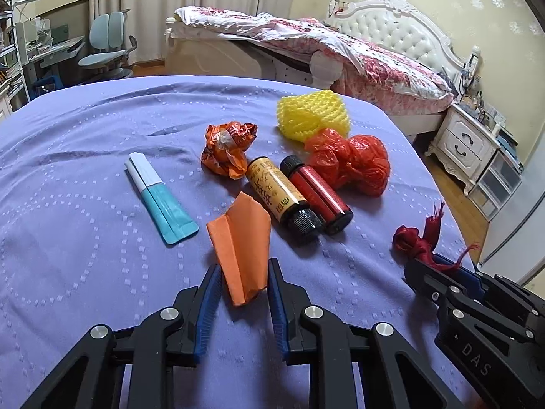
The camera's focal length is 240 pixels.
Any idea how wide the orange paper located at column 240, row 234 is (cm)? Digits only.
2.9
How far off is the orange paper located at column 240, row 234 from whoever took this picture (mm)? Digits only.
123
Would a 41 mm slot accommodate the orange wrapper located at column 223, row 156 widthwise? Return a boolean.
True
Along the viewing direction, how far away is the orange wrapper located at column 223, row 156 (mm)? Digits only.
168
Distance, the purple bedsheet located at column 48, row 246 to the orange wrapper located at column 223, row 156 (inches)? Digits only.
5.8
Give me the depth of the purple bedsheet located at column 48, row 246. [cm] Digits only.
12.7
